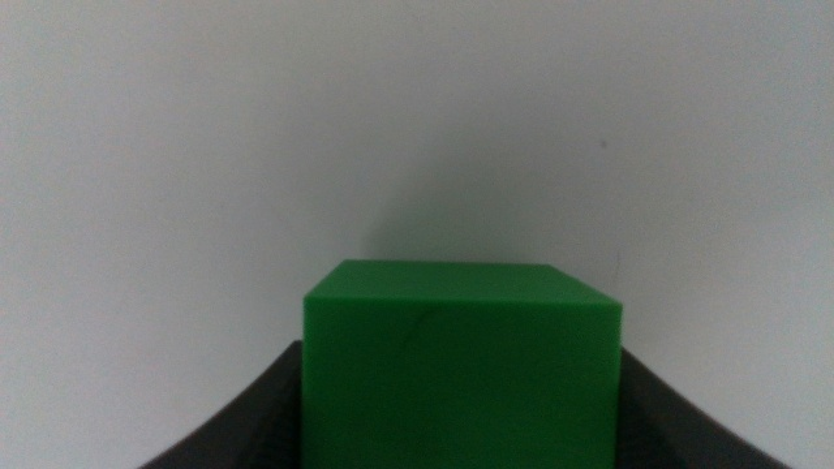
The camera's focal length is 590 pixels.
### Teleop check: in the wrist view, should I jog up or down to line up with the green cube at (461, 352), and how far? Answer in centimeters. A rough figure will do. Write numbers in words.
Up two centimetres.

